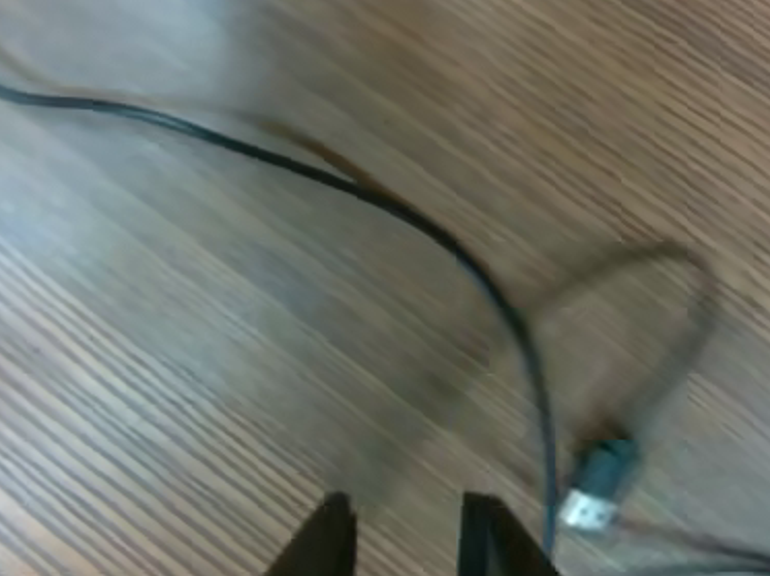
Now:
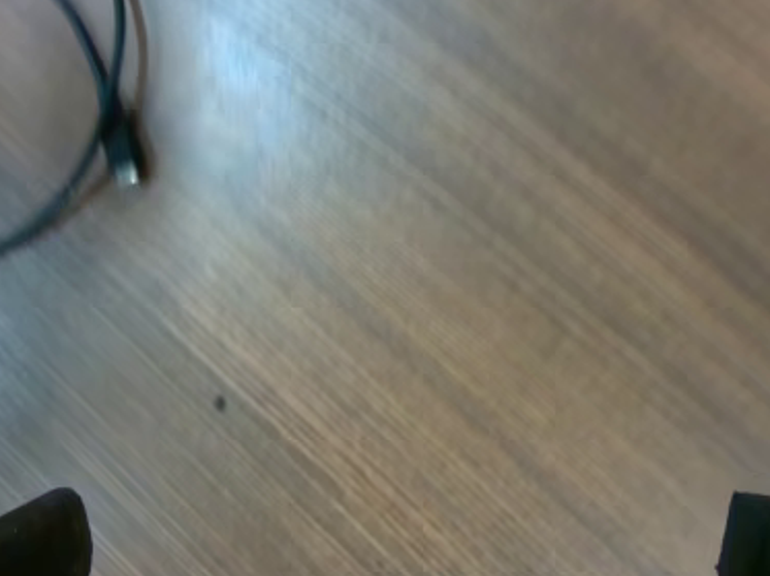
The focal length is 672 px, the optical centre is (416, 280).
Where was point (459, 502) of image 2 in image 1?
[478, 25]
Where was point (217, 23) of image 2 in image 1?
out of view
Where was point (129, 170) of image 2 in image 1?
out of view
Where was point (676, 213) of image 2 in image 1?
out of view
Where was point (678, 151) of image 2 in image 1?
out of view
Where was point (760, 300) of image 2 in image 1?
out of view
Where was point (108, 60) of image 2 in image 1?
out of view
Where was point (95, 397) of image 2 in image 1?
[40, 1]
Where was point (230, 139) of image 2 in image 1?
out of view
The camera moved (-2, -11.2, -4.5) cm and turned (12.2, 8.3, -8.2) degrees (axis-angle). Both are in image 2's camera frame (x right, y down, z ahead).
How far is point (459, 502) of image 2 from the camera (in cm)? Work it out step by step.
In image 1: (478, 25)
Lens distortion: small
Without the rotation = (478, 25) rotated by (-12.2, -8.3, 8.2) degrees = (403, 183)
Shift in y = 183 − 502 = -319 px
Pixels from centre = 183 − 280 = -97 px
Depth = (focal length × move down − pixels from centre × move ahead) / shift = (672 × (-11.2) − (-97) × (-4.5)) / (-319) = (-7526.4 − 436.5) / (-319) = -7962.9 / (-319) = 25.0 cm
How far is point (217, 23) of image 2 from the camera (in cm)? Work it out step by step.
In image 1: out of view, so can't triangulate
Estimated depth ≈ 26.7 cm
